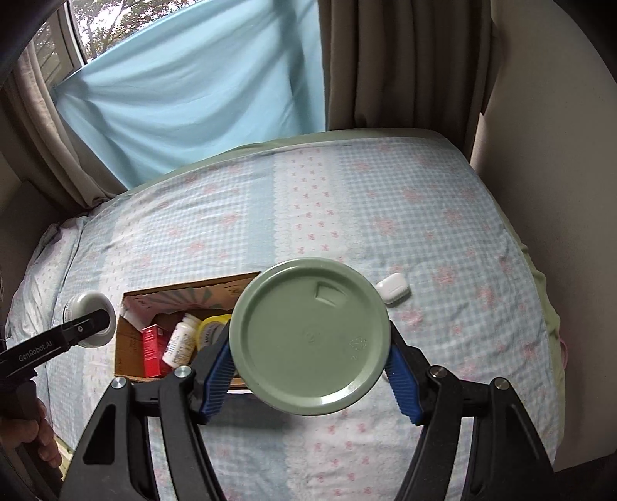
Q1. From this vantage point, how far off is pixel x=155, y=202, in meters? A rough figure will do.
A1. 0.61 m from the camera.

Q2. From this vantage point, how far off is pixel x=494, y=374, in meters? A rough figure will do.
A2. 0.28 m from the camera.

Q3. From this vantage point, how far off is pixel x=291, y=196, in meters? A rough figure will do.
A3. 0.53 m from the camera.

